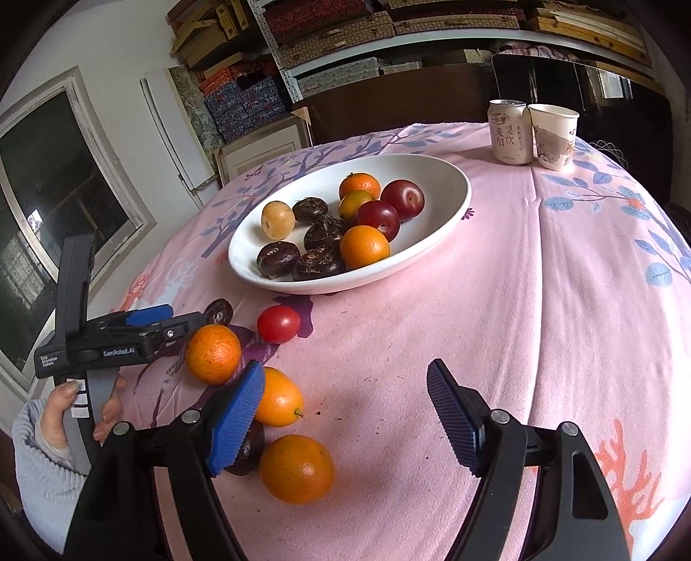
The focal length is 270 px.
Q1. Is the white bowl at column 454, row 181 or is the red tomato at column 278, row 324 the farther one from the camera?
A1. The white bowl.

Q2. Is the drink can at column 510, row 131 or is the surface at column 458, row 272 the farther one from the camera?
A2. The drink can at column 510, row 131.

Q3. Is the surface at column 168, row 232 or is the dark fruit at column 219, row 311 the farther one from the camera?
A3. The surface at column 168, row 232.

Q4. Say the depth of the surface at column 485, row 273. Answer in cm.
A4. Approx. 18.1 cm.

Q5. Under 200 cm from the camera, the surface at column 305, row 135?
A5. Yep.

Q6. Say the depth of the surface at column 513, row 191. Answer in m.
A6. Approx. 0.239 m.

